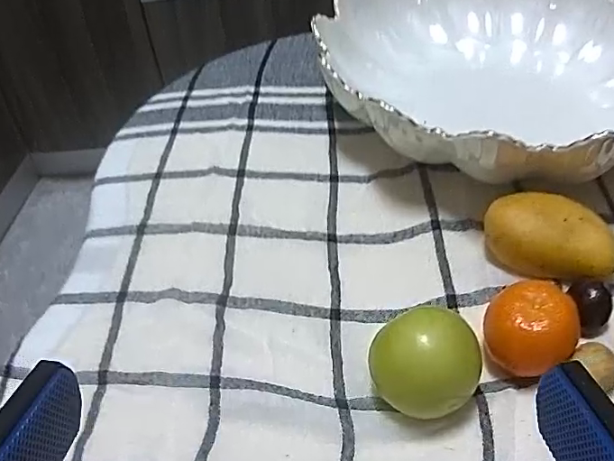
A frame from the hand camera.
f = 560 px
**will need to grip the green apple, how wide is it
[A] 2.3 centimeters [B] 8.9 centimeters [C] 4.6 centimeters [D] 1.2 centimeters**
[C] 4.6 centimeters

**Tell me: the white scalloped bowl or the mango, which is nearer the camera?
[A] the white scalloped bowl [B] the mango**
[B] the mango

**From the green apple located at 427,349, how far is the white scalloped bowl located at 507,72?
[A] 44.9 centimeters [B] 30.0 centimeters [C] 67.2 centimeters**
[B] 30.0 centimeters

